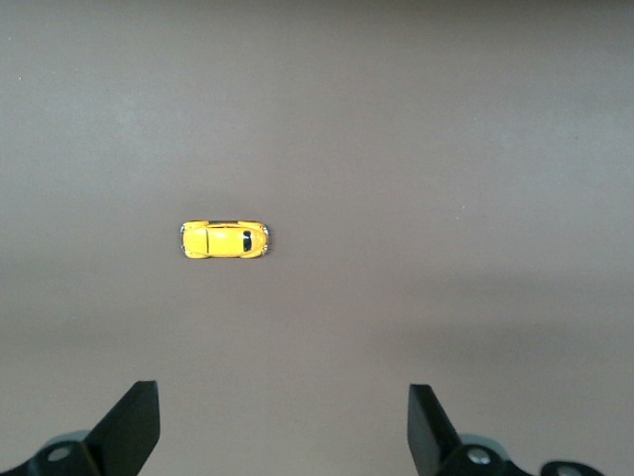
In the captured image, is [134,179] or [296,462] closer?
[134,179]

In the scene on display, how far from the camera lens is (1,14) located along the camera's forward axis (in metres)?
0.530

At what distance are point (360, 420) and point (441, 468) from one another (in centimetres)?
51.8

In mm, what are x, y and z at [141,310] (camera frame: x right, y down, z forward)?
(-237, 97, 571)

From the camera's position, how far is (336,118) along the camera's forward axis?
54.0 centimetres

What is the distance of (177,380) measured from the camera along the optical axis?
0.582m

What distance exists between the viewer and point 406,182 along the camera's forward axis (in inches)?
21.55

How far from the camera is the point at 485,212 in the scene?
55.0cm

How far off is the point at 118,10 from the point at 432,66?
15.70 inches

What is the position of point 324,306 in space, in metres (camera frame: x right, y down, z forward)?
(0.009, 0.091, 0.567)

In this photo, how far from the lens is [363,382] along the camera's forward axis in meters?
0.578

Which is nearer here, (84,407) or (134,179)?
(134,179)

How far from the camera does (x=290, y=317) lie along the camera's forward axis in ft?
1.869

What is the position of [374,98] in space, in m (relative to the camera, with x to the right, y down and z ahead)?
(0.073, -0.175, 0.536)

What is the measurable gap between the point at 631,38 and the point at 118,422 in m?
0.672

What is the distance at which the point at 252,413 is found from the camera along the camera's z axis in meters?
0.585

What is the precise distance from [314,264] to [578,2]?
0.461m

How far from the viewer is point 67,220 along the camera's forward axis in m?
0.559

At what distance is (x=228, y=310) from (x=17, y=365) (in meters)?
0.307

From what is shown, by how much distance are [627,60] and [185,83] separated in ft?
1.819
